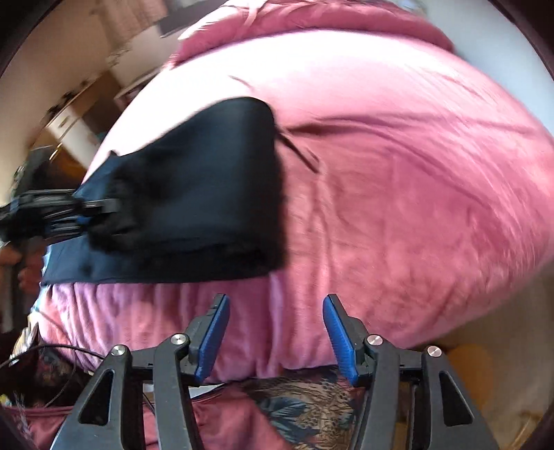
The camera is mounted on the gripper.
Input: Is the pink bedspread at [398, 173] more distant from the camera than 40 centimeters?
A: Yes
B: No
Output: B
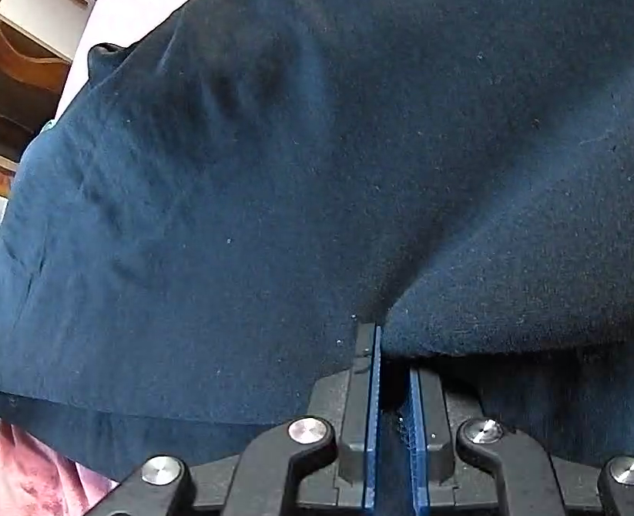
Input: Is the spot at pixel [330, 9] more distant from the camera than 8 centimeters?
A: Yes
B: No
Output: A
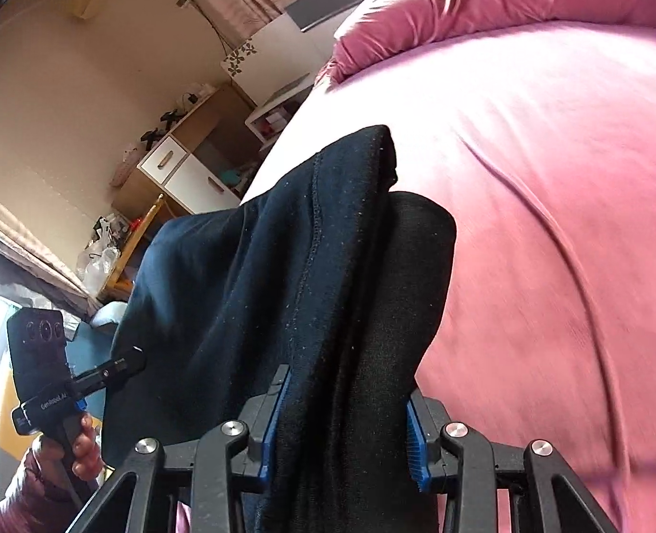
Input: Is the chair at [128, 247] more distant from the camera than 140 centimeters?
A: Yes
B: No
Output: B
